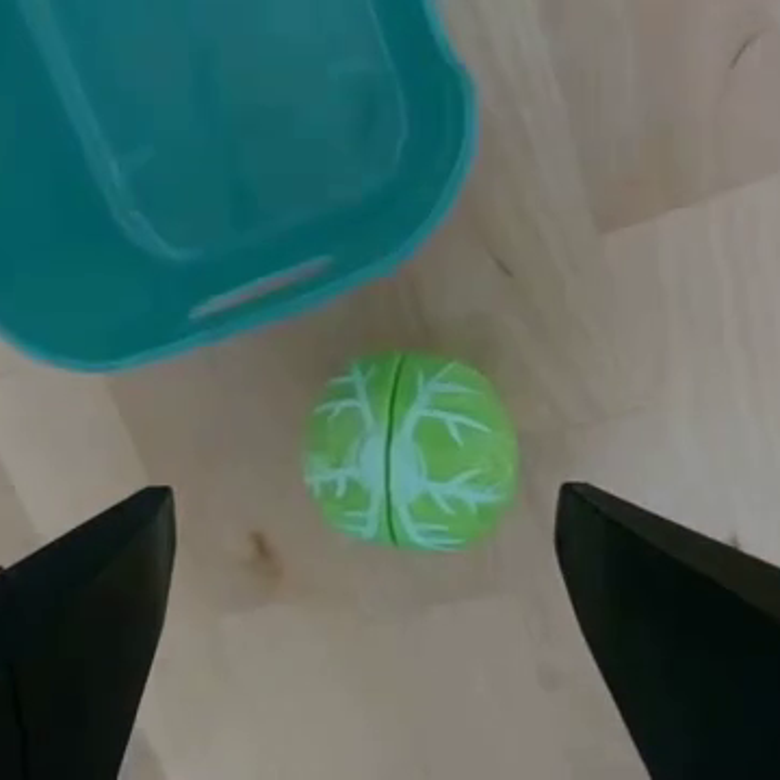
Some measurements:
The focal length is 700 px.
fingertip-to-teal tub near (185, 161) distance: 111 mm
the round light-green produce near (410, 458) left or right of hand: right
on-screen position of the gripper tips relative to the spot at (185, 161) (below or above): below
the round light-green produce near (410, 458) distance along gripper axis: 41 mm
